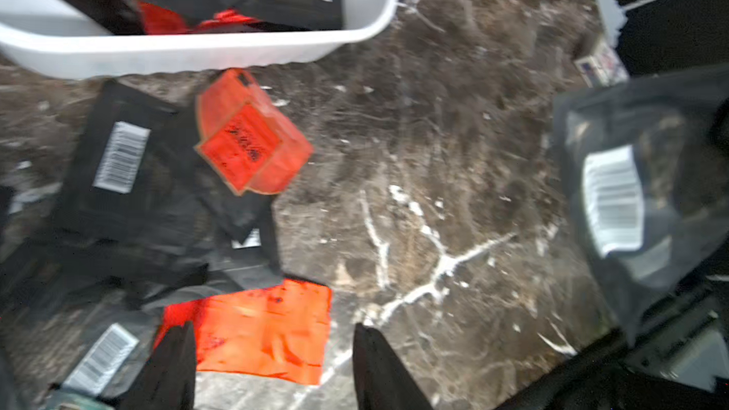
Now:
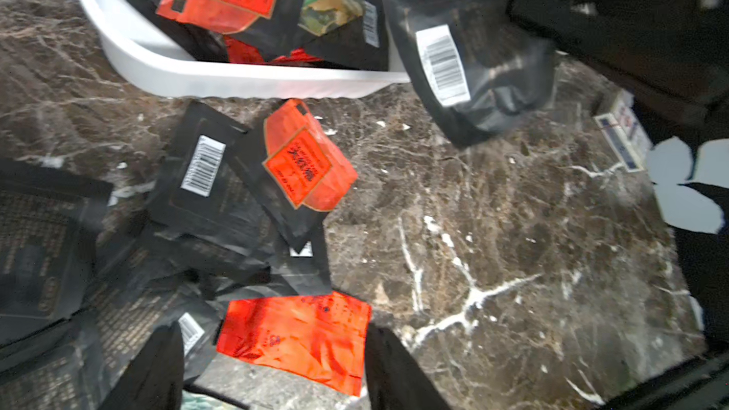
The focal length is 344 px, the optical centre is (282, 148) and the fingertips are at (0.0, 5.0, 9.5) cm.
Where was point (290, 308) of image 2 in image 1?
[234, 306]
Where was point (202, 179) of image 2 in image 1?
[120, 173]
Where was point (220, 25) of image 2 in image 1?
out of view
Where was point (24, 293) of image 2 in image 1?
out of view
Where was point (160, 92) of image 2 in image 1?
[64, 75]
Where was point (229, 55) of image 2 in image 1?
[145, 24]
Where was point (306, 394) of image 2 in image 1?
[261, 389]
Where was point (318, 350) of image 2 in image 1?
[270, 344]
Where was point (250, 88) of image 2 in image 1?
[172, 62]
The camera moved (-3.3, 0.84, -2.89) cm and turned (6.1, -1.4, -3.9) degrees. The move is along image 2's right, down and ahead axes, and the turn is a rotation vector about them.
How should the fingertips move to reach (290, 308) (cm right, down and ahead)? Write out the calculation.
Match in image 1: (234, 306)
Lens distortion: small
Without the rotation = (234, 306) rotated by (-6.1, 1.4, 3.9) degrees = (228, 348)
Disparity in x = 228 − 290 = -62 px
Pixels from centre = 228 − 282 = -54 px
Depth = (focal length × move right − pixels from centre × move ahead) ÷ disparity = (344 × (-3.3) − (-54) × (-2.89)) ÷ (-62) = (-1135.2 − 156.06) ÷ (-62) = -1291.26 ÷ (-62) = 20.8 cm
Right of the camera ≈ 0.5 cm
Down from the camera ≈ 9.1 cm
From the fingertips = (right, down, depth) − fingertips = (0.5, 9.1, 20.8) − (0.0, 5.0, 9.5) = (0.5, 4.1, 11.3) cm
Between the fingers? no
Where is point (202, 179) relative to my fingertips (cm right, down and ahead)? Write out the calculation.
Match in image 1: (120, 173)
Lens distortion: small
Without the rotation = (120, 173) rotated by (-6.1, 1.4, 3.9) degrees = (126, 199)
Disparity in x = 126 − 202 = -76 px
Pixels from centre = 126 − 282 = -156 px
Depth = (focal length × move right − pixels from centre × move ahead) ÷ disparity = (344 × (-3.3) − (-156) × (-2.89)) ÷ (-76) = (-1135.2 − 450.84) ÷ (-76) = -1586.04 ÷ (-76) = 20.9 cm
Right of the camera = (x − centre x) × depth ÷ focal length = (202 − 282) × 20.9 ÷ 344 = -4.9 cm
Down from the camera = (y − centre y) × depth ÷ focal length = (179 − 148) × 20.9 ÷ 344 = 1.9 cm
From the fingertips = (right, down, depth) − fingertips = (-4.9, 1.9, 20.9) − (0.0, 5.0, 9.5) = (-4.9, -3.1, 11.4) cm
Between the fingers? no
